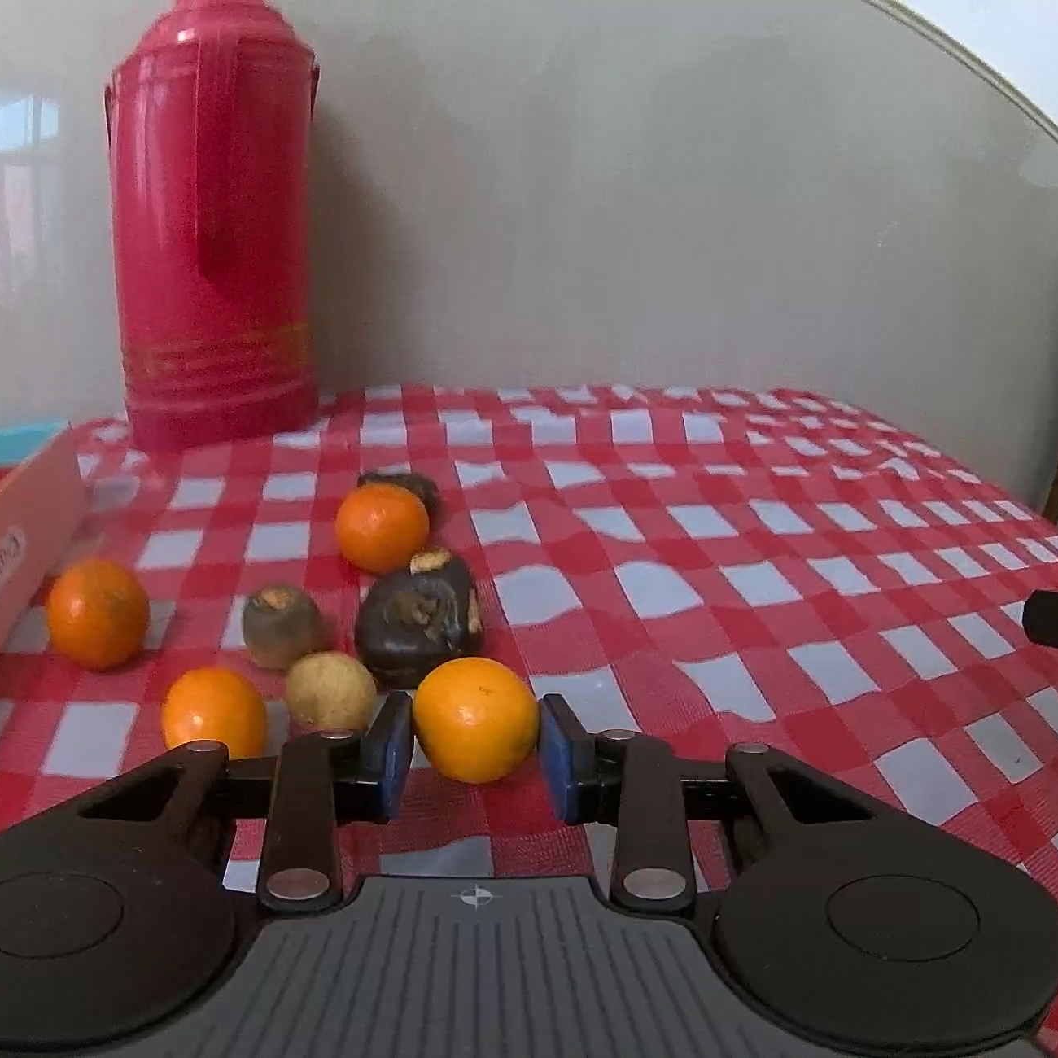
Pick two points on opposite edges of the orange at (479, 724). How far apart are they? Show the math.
Physical size ≈ 3.0 cm
Endpoints: (448, 661), (505, 775)
Size in pixels = √((505 - 448)² + (775 - 661)²) = 127 px
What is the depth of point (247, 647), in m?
0.199
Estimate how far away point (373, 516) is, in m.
0.246
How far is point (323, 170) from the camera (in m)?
0.423
